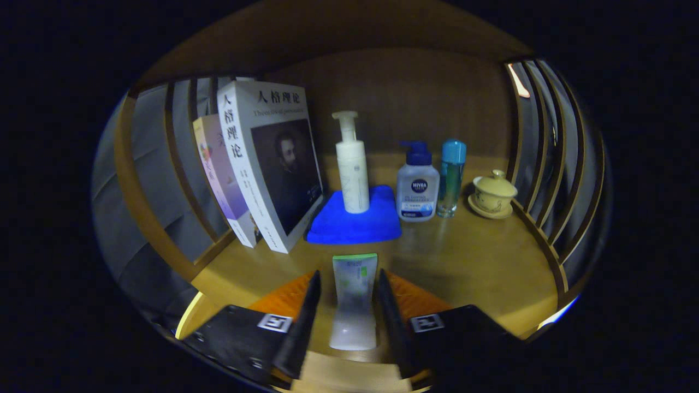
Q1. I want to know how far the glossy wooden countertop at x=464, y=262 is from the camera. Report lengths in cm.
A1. 18.1

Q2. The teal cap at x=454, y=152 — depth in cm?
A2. 20.6

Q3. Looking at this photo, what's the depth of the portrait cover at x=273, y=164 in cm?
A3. 20.4

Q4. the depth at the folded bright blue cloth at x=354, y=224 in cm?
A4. 25.0

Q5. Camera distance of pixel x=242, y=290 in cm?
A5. 17.4

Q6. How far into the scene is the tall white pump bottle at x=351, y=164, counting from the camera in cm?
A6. 25.0

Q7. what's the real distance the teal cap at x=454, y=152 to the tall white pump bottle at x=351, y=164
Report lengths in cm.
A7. 14.8

